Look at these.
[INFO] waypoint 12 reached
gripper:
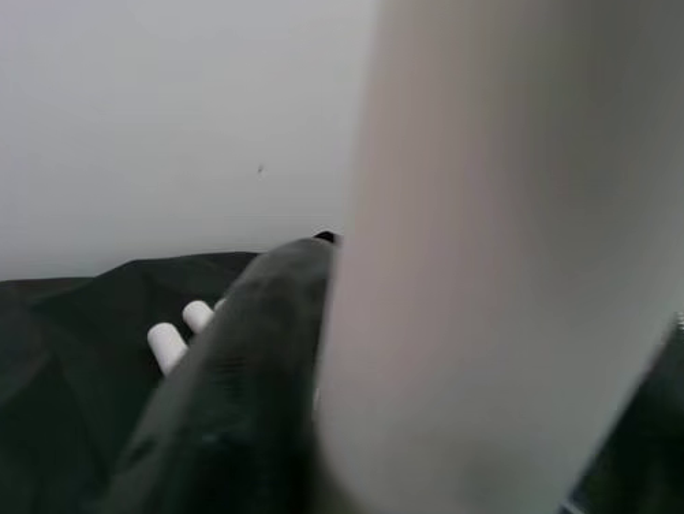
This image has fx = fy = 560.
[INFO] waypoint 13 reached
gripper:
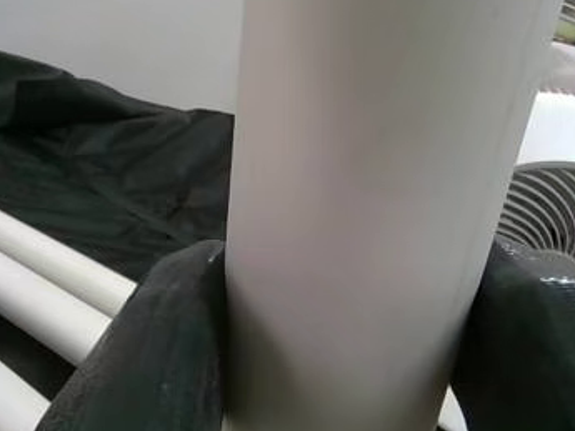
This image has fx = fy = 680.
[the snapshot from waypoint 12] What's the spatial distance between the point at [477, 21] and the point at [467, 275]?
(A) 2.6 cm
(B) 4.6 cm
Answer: A
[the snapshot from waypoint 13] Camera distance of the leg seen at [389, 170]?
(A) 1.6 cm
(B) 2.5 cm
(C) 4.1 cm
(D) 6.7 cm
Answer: D
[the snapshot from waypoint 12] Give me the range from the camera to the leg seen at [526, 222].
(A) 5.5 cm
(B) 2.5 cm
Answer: A
